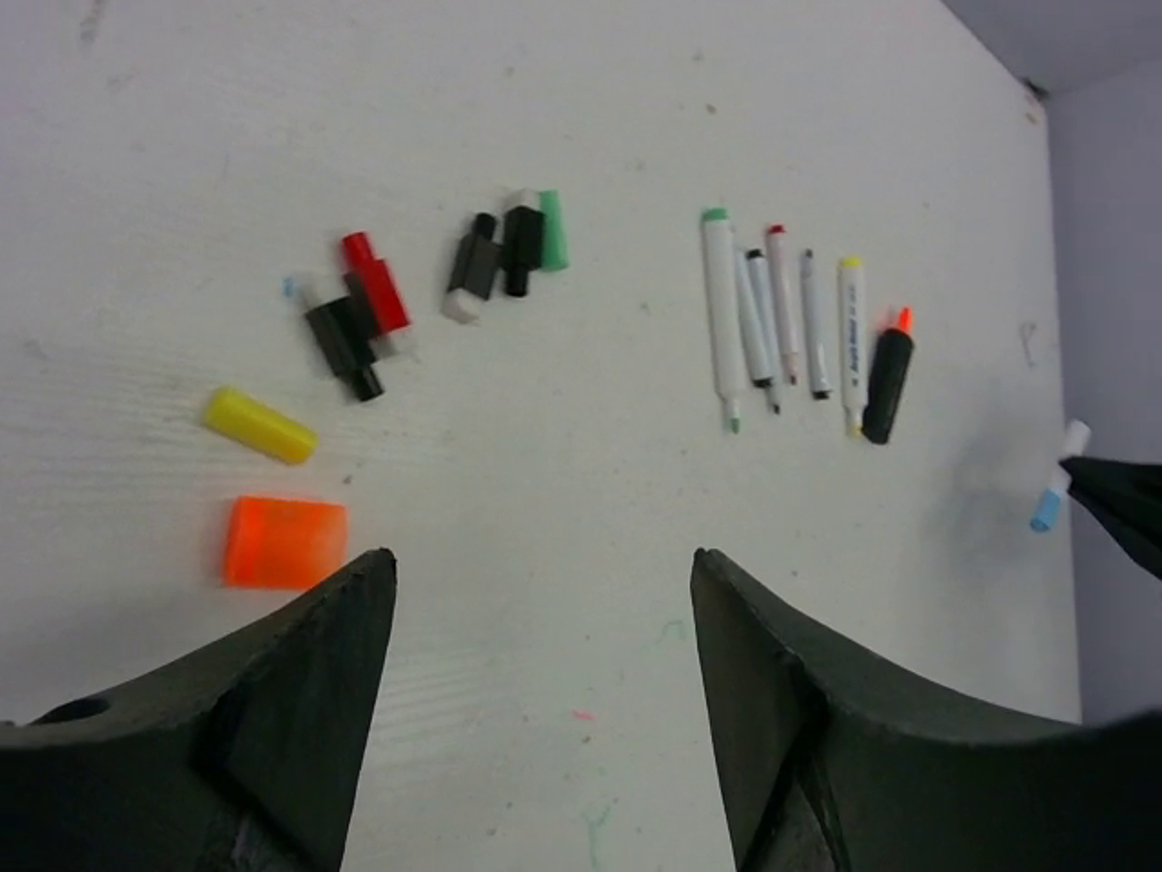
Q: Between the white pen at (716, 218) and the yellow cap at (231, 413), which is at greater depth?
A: I think the white pen.
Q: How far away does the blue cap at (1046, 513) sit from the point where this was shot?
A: Depth: 18.7in.
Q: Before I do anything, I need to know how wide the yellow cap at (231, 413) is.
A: 0.5in or so.
